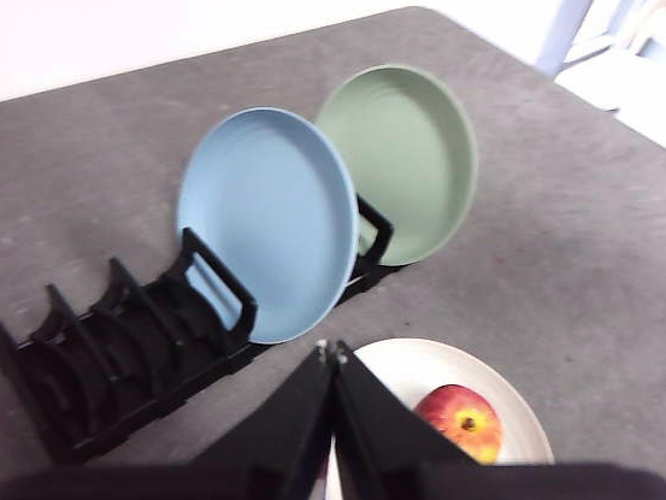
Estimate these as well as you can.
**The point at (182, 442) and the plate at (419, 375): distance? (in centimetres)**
21.5 centimetres

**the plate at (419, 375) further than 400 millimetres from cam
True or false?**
True.

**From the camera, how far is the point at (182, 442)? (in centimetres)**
Approximately 44.0 centimetres.

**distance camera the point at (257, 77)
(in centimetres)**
Looks like 83.5 centimetres.

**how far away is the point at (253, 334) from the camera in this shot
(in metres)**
Its depth is about 0.483 metres.

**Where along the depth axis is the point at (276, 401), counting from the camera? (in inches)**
About 3.9 inches.

